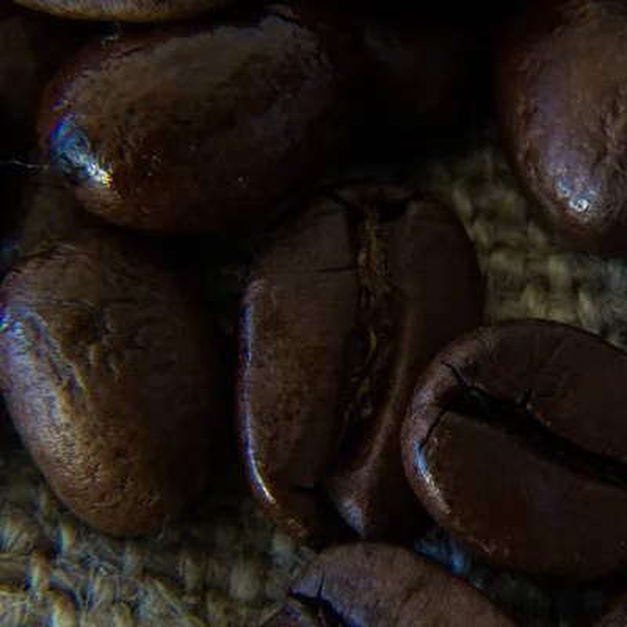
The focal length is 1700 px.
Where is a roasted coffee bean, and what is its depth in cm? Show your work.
Location: (348, 353)
Edge pixels: (304, 541), (389, 190)
Size in pixels = √((389 − 304)² + (541 − 190)²) = 361 px
True size ≈ 1.2 cm
Depth = focal length × true size ÷ size in pixels = 1700 × 1.2 ÷ 361 = 5.7 cm
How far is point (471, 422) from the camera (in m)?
0.052
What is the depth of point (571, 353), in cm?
5.3
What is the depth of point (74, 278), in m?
0.055
